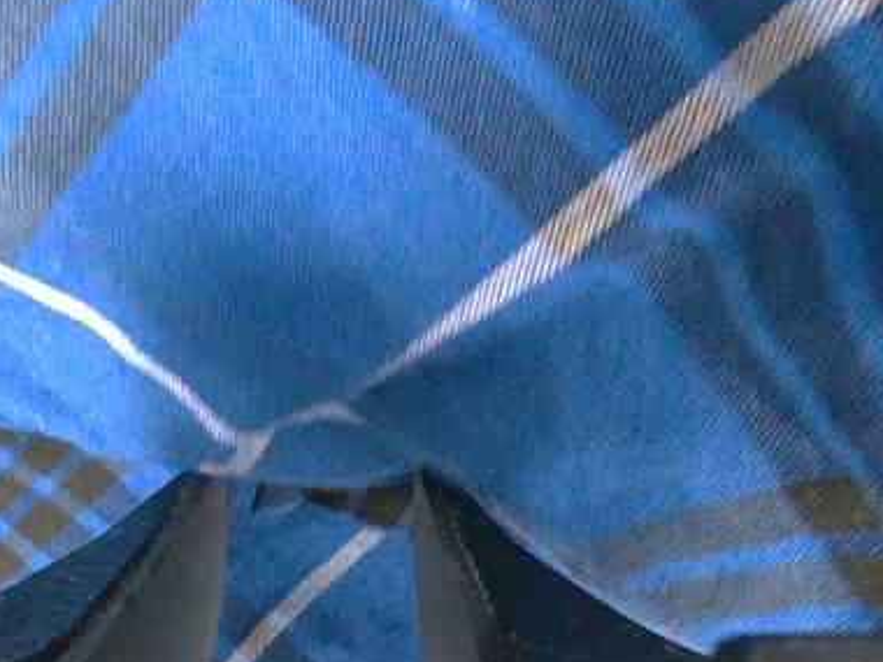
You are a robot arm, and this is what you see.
<question>Distance of the blue cloth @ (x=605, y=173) from the lens, in inches? A rough figure will do. Tell me briefly.</question>
<answer>The scene depth at the blue cloth is 4 inches.</answer>
